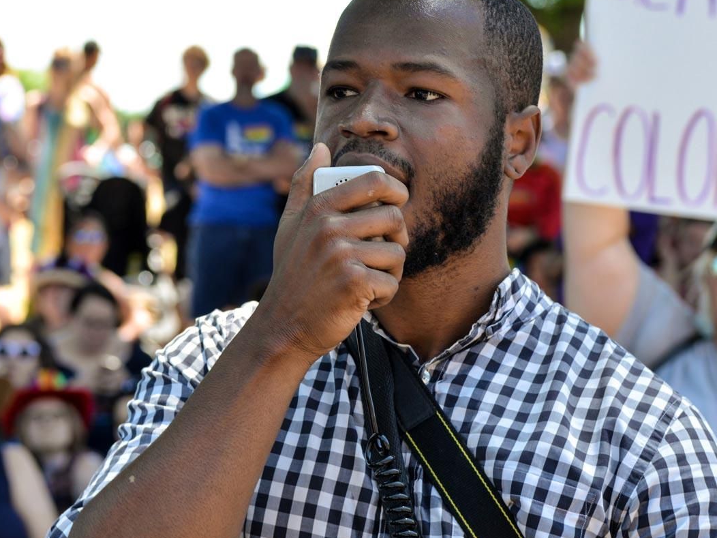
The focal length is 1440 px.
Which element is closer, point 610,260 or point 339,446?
point 339,446

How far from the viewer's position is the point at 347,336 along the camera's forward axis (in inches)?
75.4

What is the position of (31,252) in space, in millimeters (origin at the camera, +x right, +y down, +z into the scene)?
(-2638, -132, 11701)

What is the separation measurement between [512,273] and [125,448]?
61 centimetres

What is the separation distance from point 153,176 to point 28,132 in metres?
1.79

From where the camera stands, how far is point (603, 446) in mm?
1884

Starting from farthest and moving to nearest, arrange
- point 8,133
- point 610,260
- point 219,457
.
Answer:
point 8,133 > point 610,260 > point 219,457

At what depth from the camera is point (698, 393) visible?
161 inches

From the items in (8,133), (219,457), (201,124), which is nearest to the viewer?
(219,457)

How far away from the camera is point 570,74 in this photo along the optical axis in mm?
4228

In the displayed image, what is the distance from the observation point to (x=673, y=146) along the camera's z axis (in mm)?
4196

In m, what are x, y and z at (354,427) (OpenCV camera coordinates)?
(-0.01, 0.22, 1.98)

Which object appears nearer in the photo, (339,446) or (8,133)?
(339,446)

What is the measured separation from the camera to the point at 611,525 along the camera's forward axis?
1.85 metres

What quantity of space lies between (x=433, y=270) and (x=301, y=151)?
640cm

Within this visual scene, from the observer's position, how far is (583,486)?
1.85 metres

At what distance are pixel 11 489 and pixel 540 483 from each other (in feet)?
14.2

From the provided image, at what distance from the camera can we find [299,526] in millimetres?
1940

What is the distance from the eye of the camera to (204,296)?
8339 mm

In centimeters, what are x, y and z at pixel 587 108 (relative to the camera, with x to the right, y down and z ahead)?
(67, -47, 420)

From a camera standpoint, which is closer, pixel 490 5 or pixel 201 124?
pixel 490 5

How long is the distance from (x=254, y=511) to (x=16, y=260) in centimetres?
1086

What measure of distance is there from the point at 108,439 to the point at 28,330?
0.93m
